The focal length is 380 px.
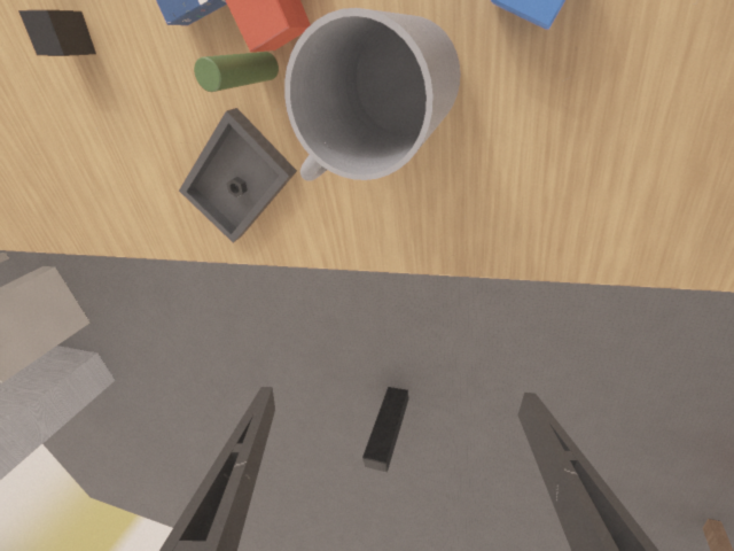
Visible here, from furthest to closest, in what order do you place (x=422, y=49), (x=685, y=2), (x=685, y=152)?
(x=685, y=152), (x=685, y=2), (x=422, y=49)

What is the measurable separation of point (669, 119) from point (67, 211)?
619mm

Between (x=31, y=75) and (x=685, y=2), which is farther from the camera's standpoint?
(x=31, y=75)

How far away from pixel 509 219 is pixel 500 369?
56.56 inches

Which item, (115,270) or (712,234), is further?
(115,270)

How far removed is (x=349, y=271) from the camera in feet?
5.20

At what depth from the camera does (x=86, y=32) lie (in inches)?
13.19

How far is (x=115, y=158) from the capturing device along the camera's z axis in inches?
16.00

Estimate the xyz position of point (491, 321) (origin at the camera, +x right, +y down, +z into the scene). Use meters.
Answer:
(0.489, 0.183, 1.490)

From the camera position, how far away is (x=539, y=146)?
0.27 meters

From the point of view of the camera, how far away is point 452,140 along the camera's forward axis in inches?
11.33

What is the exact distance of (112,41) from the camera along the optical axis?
1.100 feet

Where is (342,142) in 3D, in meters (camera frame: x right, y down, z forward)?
(-0.016, -0.084, 0.240)

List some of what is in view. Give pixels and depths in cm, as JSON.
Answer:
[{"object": "nut", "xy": [234, 188], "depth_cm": 36.9}, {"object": "tray", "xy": [231, 164], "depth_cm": 35.9}, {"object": "cylinder", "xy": [235, 70], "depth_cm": 25.4}, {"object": "block", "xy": [268, 22], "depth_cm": 25.2}, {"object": "mug", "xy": [368, 91], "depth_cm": 28.5}]

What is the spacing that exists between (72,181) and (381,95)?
1.291 ft

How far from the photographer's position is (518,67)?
0.25 m

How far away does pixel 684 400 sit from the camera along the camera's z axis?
1399 mm

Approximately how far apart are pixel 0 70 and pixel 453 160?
0.47 meters
